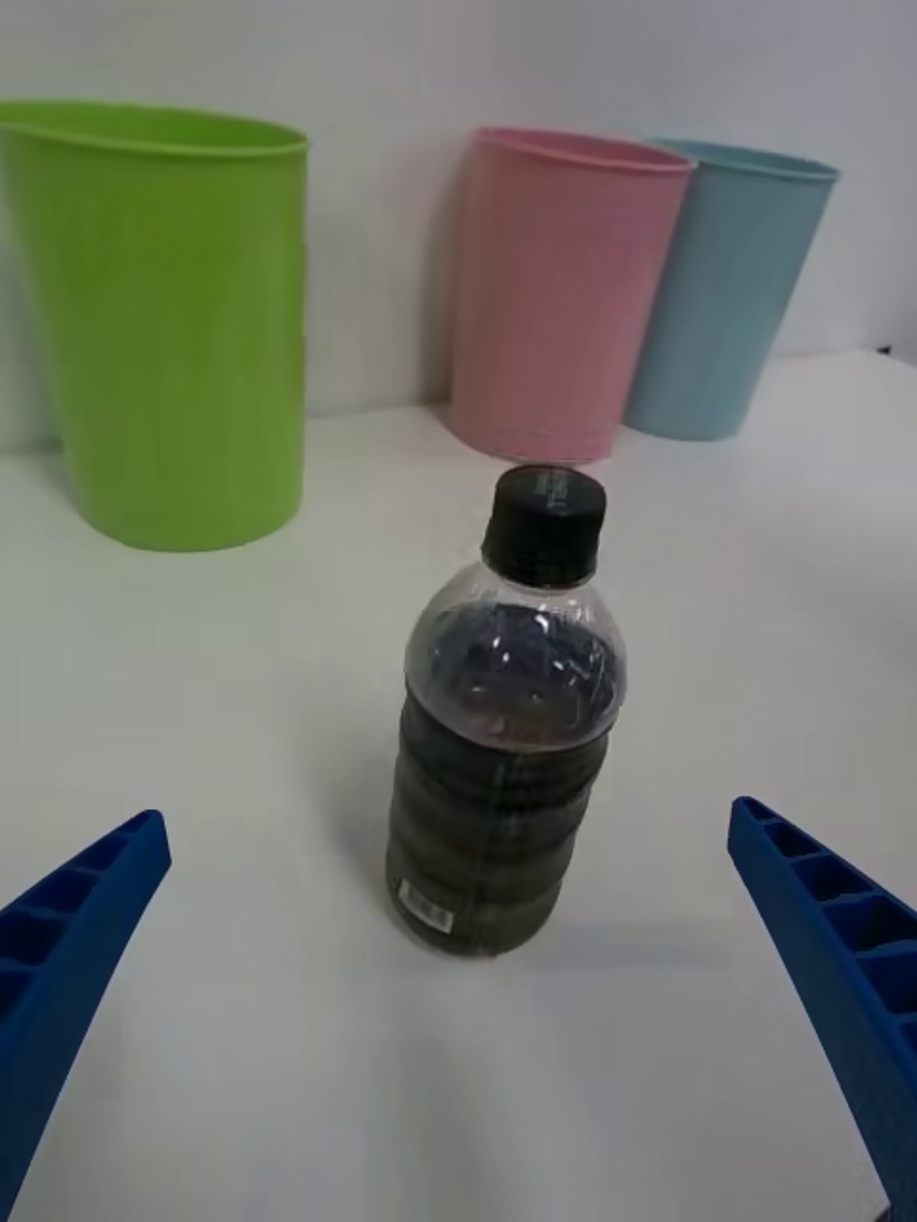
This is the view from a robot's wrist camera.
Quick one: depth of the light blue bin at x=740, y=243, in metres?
0.58 metres

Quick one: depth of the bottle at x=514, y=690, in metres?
0.21 metres

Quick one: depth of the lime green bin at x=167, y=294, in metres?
0.37 metres

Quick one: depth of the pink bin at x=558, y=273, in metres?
0.52 metres

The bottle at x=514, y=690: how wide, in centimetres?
6 centimetres

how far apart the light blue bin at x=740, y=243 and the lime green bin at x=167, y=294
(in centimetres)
44 centimetres

